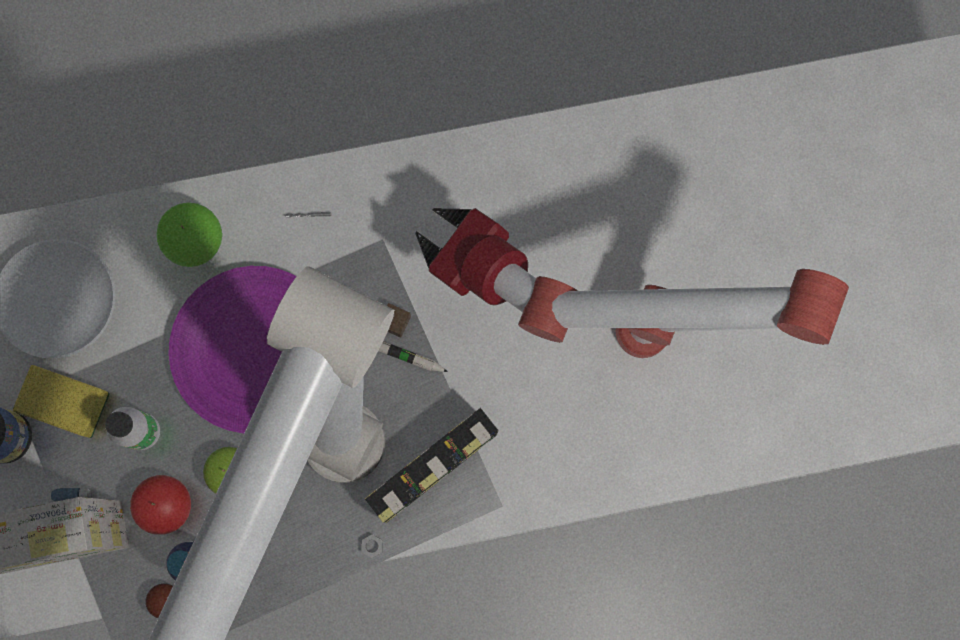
(1) How far back from the lens is the bowl at (x=55, y=298)?
A: 3.39 meters
B: 1.70 meters
C: 0.85 meters
Solution: B
(2) How far back from the lens is the bottle at (x=132, y=428)?
A: 5.22 meters
B: 2.86 meters
C: 1.57 meters
Solution: C
(3) How far back from the lens is the plug at (x=69, y=493)?
A: 2.39 meters
B: 1.65 meters
Solution: B
